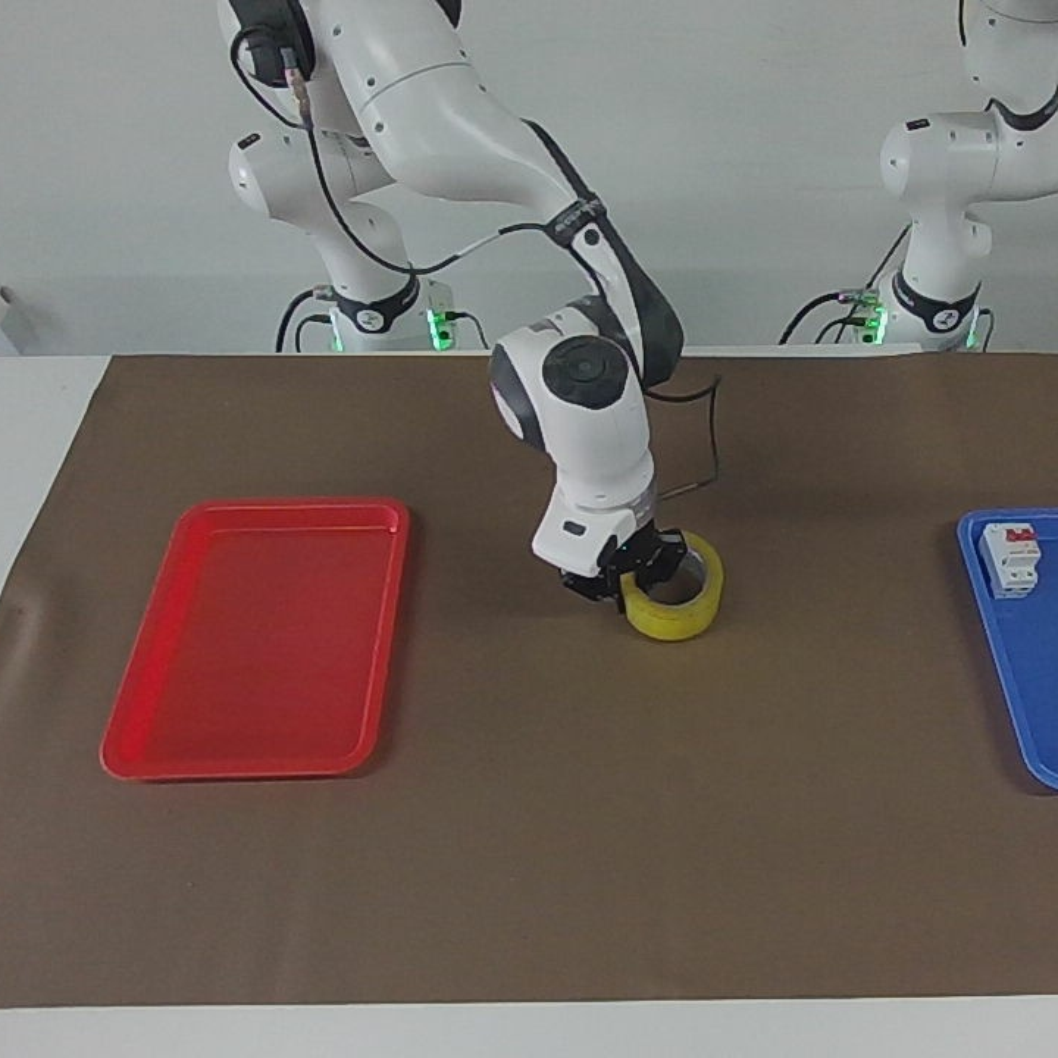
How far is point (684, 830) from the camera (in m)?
0.867
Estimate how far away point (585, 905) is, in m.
0.825
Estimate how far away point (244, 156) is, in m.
1.059
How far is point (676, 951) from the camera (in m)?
0.805
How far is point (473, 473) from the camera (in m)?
1.118
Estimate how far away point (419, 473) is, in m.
1.115
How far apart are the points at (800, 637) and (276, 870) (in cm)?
56.9
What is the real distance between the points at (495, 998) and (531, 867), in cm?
11.1
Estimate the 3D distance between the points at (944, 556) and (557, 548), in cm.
49.9
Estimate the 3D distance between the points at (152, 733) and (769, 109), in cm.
138.9
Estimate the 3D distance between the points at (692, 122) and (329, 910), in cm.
139.9
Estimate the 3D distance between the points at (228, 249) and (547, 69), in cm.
76.1
